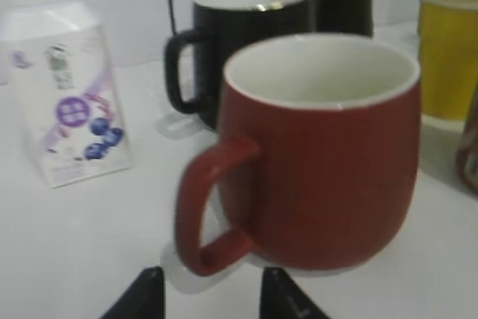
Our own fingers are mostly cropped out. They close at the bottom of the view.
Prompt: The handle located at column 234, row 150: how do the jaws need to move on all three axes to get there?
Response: right 1.0 cm, up 2.9 cm and forward 5.7 cm

